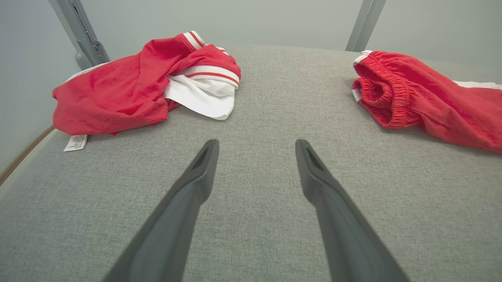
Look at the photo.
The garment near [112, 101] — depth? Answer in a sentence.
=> The garment near [112, 101] sits about 23.4 cm away.
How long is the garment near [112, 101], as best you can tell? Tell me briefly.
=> Roughly 23.9 cm.
